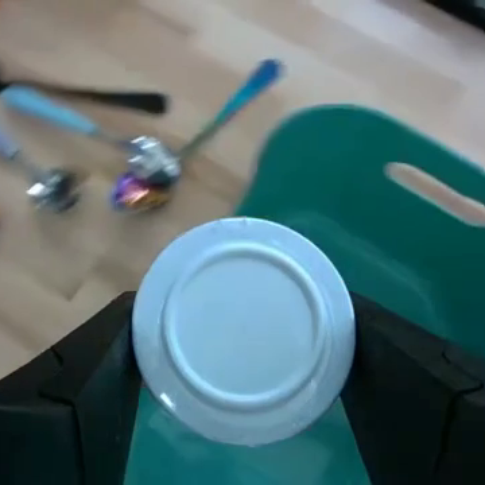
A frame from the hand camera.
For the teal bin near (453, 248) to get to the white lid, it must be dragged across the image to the left.
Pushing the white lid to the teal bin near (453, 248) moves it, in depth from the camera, farther
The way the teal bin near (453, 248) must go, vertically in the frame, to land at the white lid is down.
